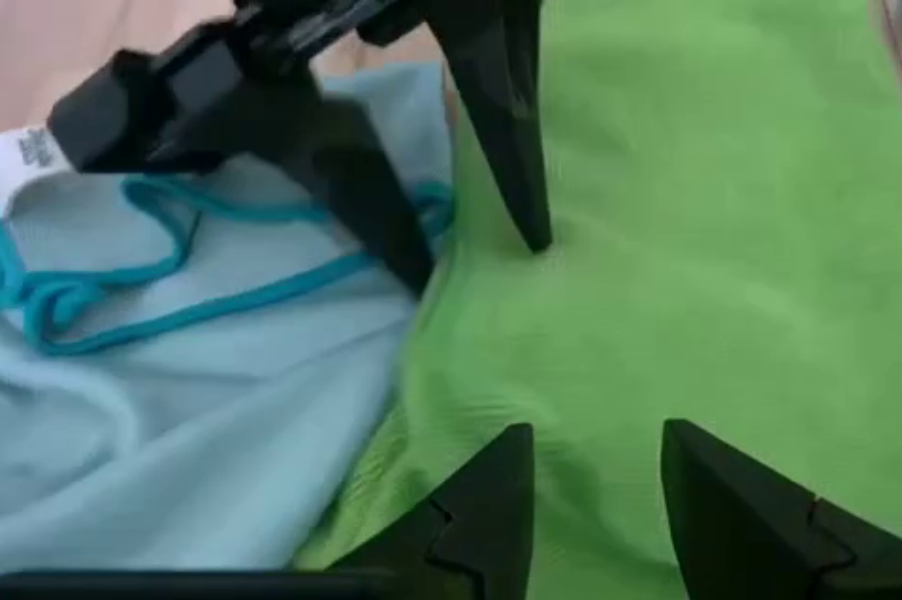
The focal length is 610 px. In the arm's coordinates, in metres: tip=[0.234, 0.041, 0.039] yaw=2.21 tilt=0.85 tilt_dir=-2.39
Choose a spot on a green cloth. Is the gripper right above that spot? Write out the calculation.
Green cloth: pixel (737, 301)
Where the gripper would land: (603, 497)
Gap right in the image ~ 0.039 m
Gap up in the image ~ 0.054 m
Image right, in the arm's axes = (cos(yaw), sin(yaw)) = (cos(2.21), sin(2.21)) = (-0.597, 0.803)
Image up, in the arm's axes = (-sin(yaw), cos(yaw)) = (-0.803, -0.597)
Move = gap right * image right + gap up * image up = 0.039 * (-0.597, 0.803) + 0.054 * (-0.803, -0.597) = (-0.067, -0.001) m
New position = tip + move = (0.234, 0.041) + (-0.067, -0.001) = (0.167, 0.040) m
Distance to move = sqrt((-0.067)**2 + (-0.001)**2) = 0.067 m
Lined up (within 0.02 m)? 0.067 >= 0.02, so no
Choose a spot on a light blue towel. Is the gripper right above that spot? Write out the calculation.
Light blue towel: pixel (151, 454)
Where the gripper would land: (603, 497)
Gap right in the image ~ -0.115 m
Gap up in the image ~ 0.012 m
Image right, in the arm's axes = (cos(yaw), sin(yaw)) = (cos(2.21), sin(2.21)) = (-0.597, 0.803)
Image up, in the arm's axes = (-sin(yaw), cos(yaw)) = (-0.803, -0.597)
Move = gap right * image right + gap up * image up = -0.115 * (-0.597, 0.803) + 0.012 * (-0.803, -0.597) = (0.059, -0.100) m
New position = tip + move = (0.234, 0.041) + (0.059, -0.100) = (0.293, -0.059) m
Distance to move = sqrt(0.059**2 + (-0.100)**2) = 0.116 m
Lined up (within 0.02 m)? 0.116 >= 0.02, so no
